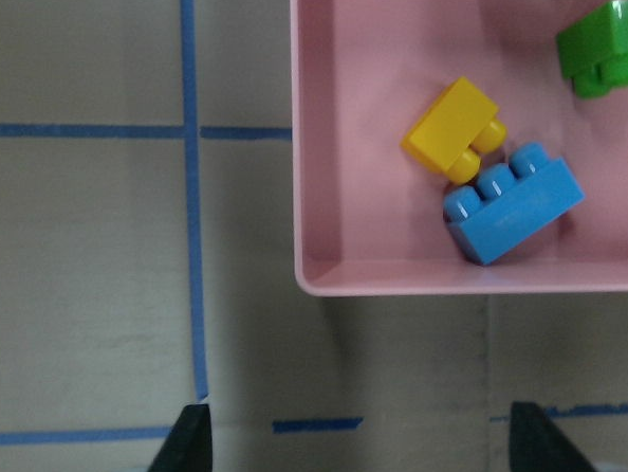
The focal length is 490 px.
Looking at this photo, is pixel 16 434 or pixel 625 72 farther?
pixel 16 434

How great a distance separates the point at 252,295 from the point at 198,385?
0.08 metres

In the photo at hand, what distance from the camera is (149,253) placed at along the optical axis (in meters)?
0.38

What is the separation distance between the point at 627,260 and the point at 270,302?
0.976 ft

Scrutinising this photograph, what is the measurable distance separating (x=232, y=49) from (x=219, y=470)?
13.12 inches

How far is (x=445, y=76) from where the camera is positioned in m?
0.39

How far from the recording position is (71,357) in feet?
1.26

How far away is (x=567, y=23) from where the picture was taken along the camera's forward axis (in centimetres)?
39.4

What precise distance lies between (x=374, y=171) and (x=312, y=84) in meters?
0.08

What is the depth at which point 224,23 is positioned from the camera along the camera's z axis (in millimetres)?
377

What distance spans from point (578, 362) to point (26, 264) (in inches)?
17.85

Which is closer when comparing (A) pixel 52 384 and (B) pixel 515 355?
(A) pixel 52 384

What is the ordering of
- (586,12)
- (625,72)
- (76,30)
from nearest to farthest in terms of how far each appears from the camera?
(625,72) → (76,30) → (586,12)

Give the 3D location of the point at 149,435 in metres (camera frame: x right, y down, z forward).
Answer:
(-0.130, 0.158, 0.392)

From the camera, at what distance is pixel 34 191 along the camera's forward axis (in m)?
0.37

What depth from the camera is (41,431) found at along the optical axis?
1.265ft

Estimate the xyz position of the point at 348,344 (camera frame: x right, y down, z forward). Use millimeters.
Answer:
(28, 88, 398)

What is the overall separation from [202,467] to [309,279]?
0.17 m

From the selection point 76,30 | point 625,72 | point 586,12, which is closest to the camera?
point 625,72

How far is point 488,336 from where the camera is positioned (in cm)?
40.6

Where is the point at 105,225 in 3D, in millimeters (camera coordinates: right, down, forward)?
(-160, -8, 379)

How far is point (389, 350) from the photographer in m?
0.40
